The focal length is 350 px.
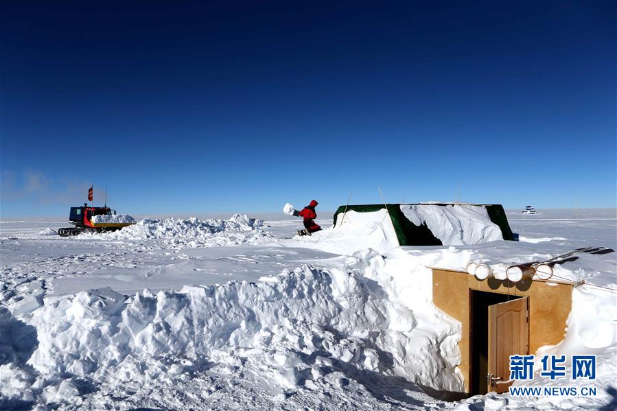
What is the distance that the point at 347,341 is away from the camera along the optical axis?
5.87m

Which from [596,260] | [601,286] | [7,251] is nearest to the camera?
[601,286]

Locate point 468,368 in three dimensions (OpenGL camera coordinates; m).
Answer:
(3.13, -3.18, -6.84)

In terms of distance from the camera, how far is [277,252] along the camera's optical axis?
10367 millimetres

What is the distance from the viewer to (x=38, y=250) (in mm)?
12195

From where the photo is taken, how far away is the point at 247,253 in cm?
1016

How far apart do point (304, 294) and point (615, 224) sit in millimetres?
24968

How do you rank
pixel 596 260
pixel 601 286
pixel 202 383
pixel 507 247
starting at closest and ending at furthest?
1. pixel 202 383
2. pixel 601 286
3. pixel 596 260
4. pixel 507 247

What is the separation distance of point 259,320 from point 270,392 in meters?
1.67

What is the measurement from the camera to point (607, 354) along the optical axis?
4.52 metres

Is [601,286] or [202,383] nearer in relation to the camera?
[202,383]

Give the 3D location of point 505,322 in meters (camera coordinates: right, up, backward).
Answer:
(3.48, -2.07, -6.18)

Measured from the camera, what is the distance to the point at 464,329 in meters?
6.99

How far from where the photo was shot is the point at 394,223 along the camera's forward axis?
1079cm

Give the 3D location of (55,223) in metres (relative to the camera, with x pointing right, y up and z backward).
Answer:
(-35.75, -2.53, -49.56)

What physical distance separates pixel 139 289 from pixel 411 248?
21.5ft

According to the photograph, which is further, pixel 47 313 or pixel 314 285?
pixel 314 285

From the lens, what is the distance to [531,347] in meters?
6.32

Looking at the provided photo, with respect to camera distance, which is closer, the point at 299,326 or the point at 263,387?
the point at 263,387

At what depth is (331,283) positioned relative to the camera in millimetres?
7180

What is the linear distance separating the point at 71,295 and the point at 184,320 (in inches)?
71.3

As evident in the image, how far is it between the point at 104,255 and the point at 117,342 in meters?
6.74

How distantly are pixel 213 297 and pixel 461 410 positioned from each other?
395cm
